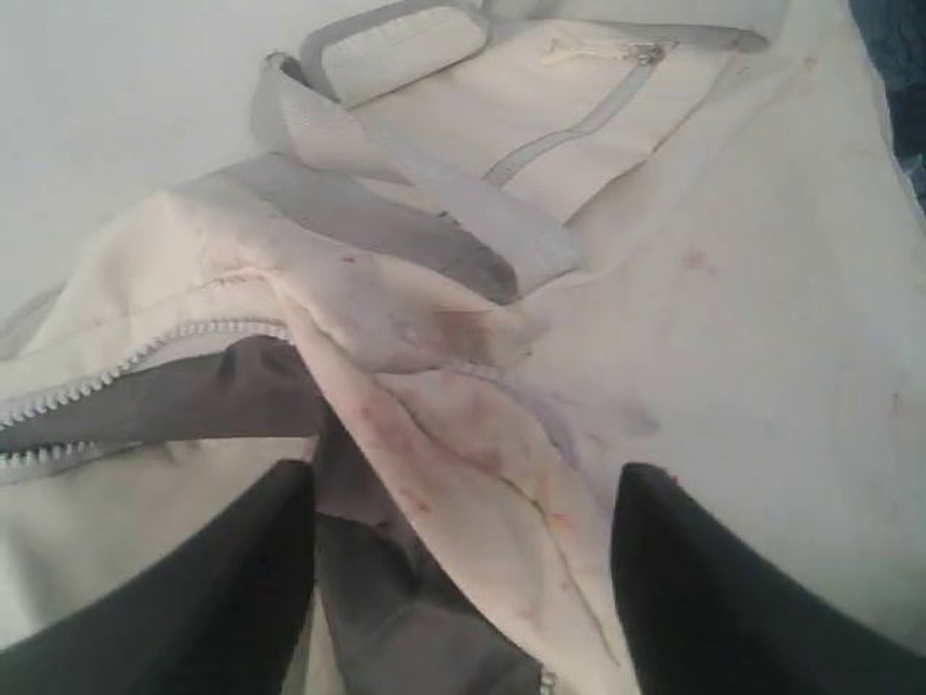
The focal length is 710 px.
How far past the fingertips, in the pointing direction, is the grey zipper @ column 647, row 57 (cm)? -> 34.3 cm
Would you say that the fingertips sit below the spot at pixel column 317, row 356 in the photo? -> Yes
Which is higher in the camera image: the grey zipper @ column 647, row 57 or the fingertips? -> The grey zipper @ column 647, row 57
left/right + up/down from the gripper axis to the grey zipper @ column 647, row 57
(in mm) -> Right 107 mm, then up 66 mm
